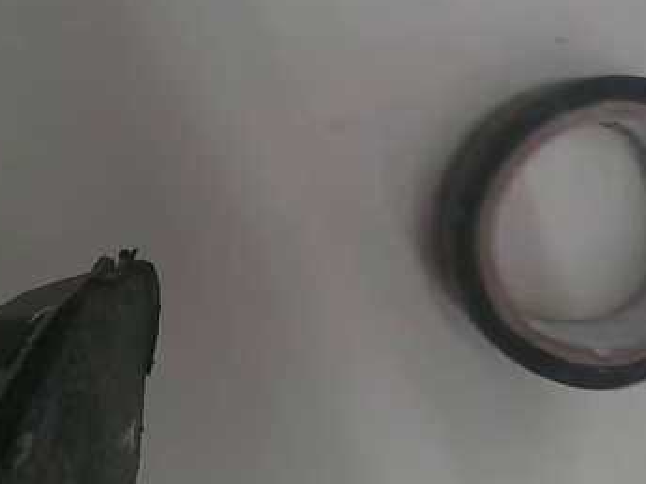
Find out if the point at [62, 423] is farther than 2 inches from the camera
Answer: Yes.
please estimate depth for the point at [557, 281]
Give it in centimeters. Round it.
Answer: 12 centimeters.
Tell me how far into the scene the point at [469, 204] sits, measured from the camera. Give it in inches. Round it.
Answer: 5 inches.
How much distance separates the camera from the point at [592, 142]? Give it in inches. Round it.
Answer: 5 inches.
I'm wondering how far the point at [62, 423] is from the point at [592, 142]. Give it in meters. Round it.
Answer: 0.09 meters.
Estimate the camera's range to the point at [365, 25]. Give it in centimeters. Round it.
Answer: 12 centimeters.
